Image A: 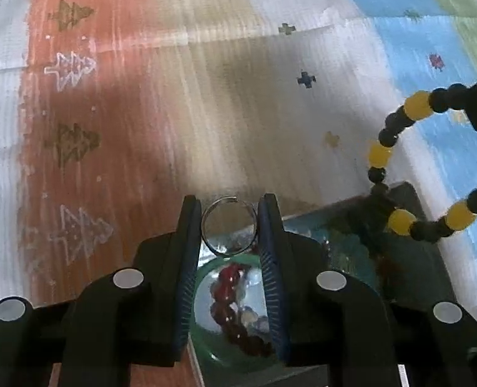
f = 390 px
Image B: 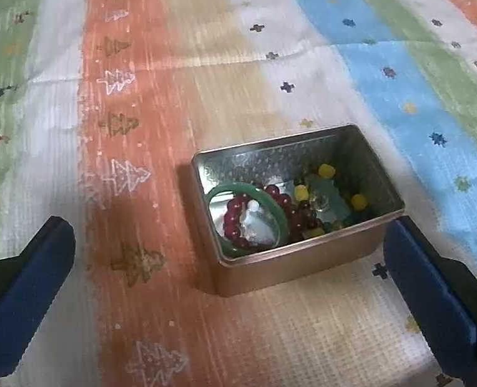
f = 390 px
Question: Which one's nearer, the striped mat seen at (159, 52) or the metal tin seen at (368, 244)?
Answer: The metal tin

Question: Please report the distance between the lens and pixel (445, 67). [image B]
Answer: Roughly 18.5 inches

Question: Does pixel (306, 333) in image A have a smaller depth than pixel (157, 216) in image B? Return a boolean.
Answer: True

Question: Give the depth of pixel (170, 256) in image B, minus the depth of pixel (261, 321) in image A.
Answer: 2.4 inches

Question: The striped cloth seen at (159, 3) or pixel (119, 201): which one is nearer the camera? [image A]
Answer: Pixel (119, 201)

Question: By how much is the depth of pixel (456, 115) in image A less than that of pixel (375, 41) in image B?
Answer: 6.8 inches

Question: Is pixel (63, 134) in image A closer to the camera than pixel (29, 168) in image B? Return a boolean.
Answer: True

